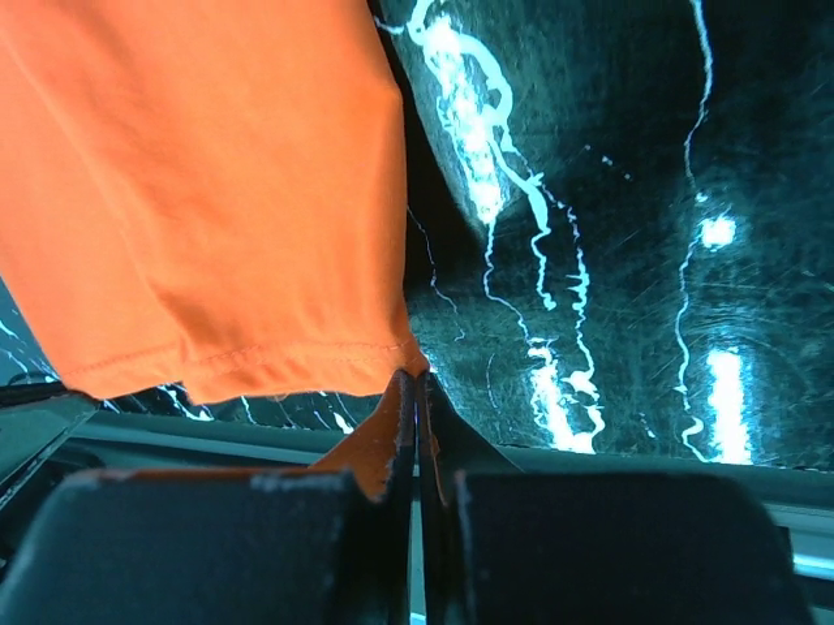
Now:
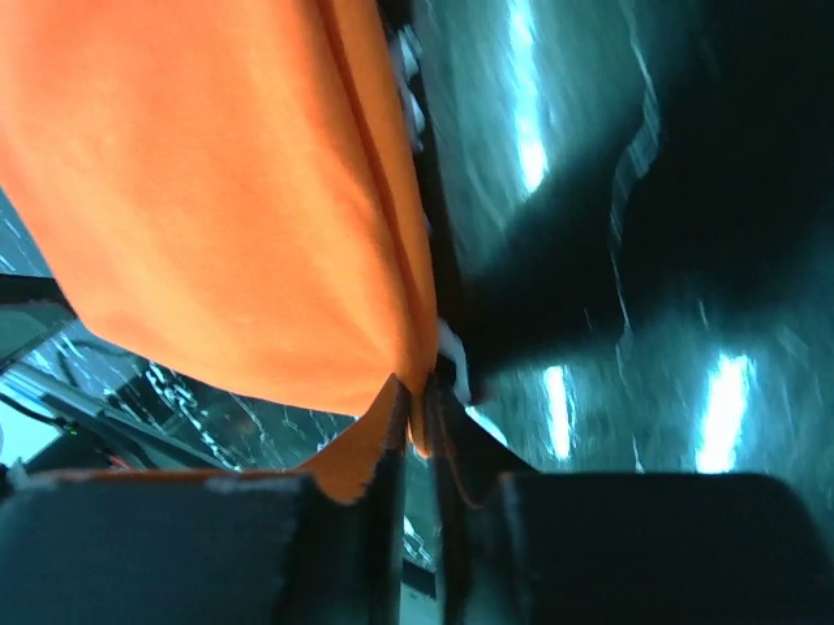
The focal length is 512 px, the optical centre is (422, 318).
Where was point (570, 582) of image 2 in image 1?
on the gripper
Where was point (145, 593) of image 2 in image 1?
on the gripper
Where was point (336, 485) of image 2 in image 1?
on the gripper
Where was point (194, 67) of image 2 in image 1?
out of view
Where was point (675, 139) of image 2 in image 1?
moved
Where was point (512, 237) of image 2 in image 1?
moved
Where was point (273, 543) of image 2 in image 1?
on the gripper
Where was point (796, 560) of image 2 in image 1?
on the gripper
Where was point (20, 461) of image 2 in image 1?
out of view
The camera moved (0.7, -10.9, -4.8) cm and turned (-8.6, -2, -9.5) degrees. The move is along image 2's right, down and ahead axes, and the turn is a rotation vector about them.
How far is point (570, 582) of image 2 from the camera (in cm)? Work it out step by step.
Match in image 1: it moves with the camera, so can't triangulate
Depth ≈ 3.1 cm
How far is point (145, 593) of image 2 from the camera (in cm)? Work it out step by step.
Match in image 1: it moves with the camera, so can't triangulate
Depth ≈ 3.0 cm
